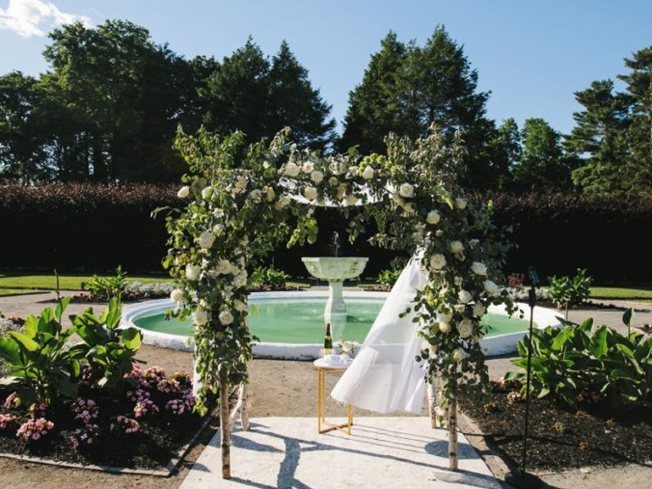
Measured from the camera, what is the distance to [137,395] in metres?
5.97

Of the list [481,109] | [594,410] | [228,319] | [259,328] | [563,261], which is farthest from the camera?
[481,109]

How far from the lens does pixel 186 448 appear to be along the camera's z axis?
5358mm

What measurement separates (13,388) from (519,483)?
196 inches

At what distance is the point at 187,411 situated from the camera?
6.04 meters

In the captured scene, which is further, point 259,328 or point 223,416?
point 259,328

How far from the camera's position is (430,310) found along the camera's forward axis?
4.87 meters

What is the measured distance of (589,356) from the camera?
5994 millimetres

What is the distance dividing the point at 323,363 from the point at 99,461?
2.28 metres

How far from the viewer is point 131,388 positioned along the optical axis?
242 inches

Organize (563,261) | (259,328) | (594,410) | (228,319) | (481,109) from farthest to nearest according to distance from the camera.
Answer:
(481,109) → (563,261) → (259,328) → (594,410) → (228,319)

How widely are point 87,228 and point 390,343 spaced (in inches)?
898

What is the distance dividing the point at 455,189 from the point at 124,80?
4511 cm

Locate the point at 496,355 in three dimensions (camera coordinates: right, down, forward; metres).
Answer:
(2.80, 1.83, 9.44)

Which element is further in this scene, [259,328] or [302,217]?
[259,328]

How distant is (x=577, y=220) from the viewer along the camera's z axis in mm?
23908

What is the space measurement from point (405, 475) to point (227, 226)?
2.56m

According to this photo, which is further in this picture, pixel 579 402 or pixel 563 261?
pixel 563 261

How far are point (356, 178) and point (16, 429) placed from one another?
3931 millimetres

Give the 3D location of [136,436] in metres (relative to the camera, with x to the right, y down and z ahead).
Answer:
(-1.75, 1.77, 5.38)

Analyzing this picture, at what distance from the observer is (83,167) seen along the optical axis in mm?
46919

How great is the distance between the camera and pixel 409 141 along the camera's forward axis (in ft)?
15.7

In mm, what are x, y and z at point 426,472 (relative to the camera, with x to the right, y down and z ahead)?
(864, 1948, 4916)
